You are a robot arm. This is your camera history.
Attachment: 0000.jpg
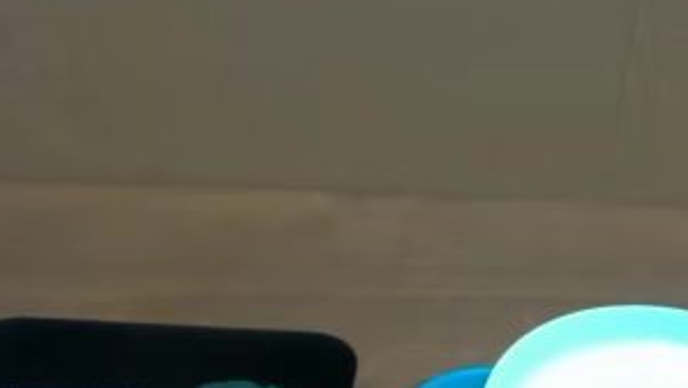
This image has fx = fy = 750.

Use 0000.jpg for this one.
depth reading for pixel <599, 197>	60.1 centimetres
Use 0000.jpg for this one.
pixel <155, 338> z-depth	37.5 centimetres
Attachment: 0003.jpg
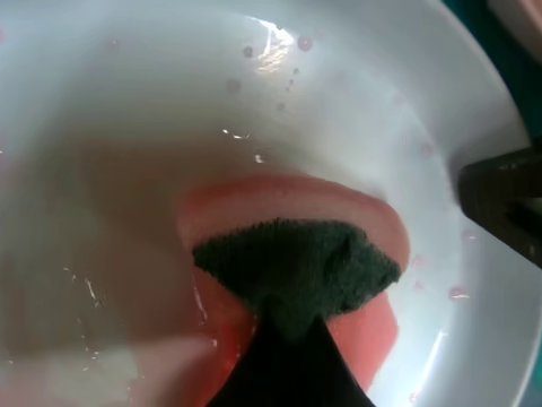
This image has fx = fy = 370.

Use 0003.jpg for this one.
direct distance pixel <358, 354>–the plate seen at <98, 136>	8.9 centimetres
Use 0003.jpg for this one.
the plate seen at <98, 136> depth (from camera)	8.3 centimetres
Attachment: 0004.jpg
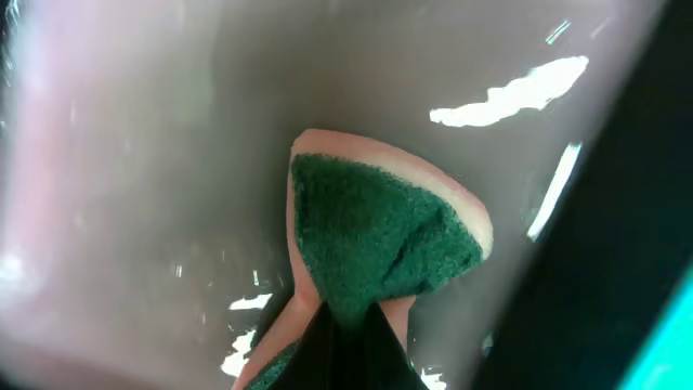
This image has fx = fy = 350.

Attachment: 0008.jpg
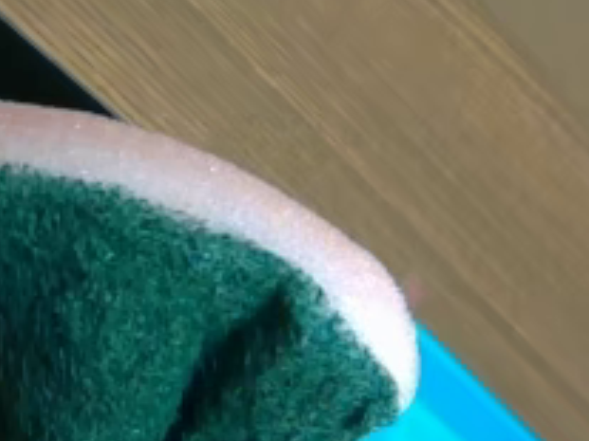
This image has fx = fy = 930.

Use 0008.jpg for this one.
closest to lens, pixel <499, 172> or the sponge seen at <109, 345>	the sponge seen at <109, 345>
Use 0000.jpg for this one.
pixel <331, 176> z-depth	61.9 centimetres
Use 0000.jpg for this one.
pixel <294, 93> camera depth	59.8 centimetres
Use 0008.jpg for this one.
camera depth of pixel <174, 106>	33.3 centimetres
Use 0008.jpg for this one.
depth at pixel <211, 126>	34.3 centimetres
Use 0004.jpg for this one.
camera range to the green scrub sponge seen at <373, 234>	8.8 centimetres
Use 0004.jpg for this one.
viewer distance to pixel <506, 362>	11.3 centimetres
